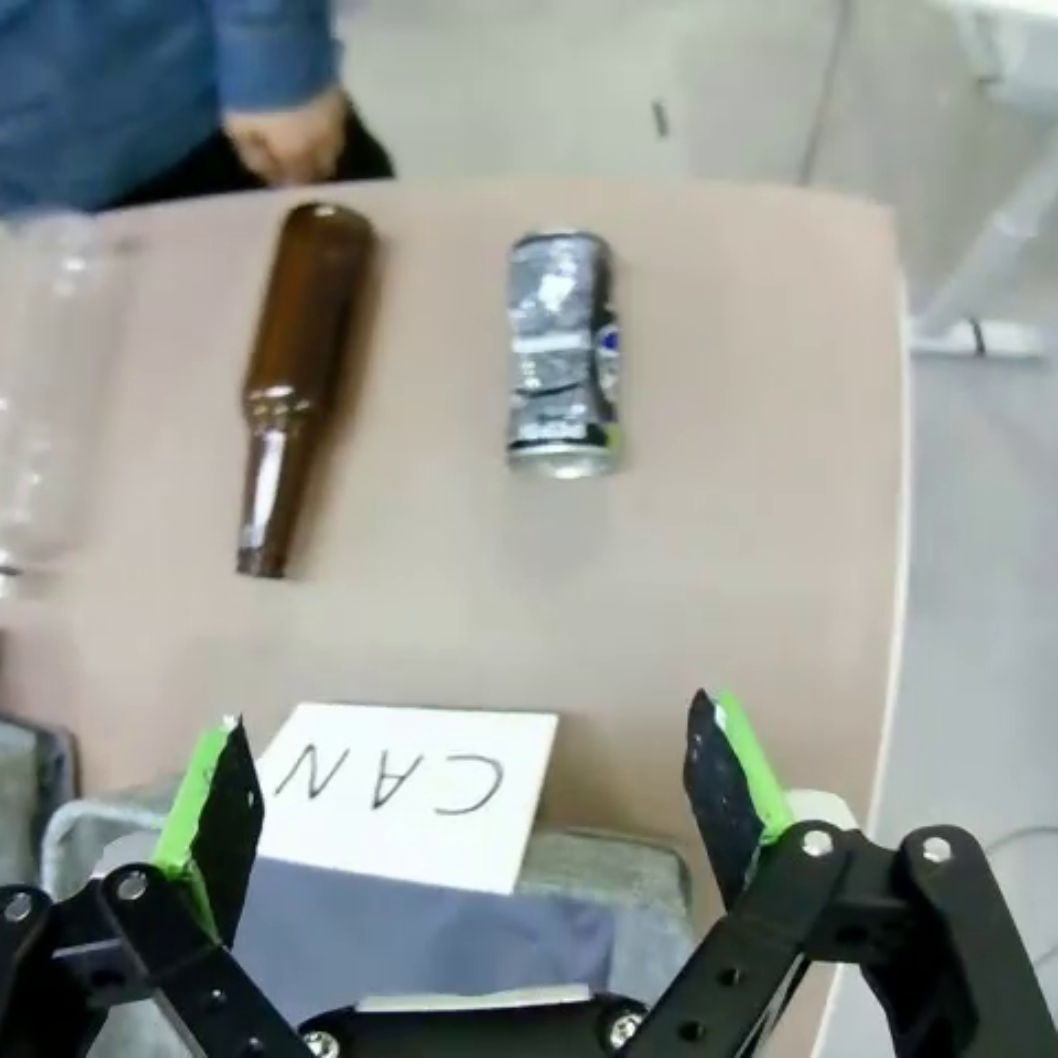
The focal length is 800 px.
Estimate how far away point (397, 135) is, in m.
1.425
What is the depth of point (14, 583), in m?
0.465
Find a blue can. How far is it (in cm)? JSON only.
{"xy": [563, 355], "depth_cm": 34.8}
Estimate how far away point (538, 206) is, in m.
0.409
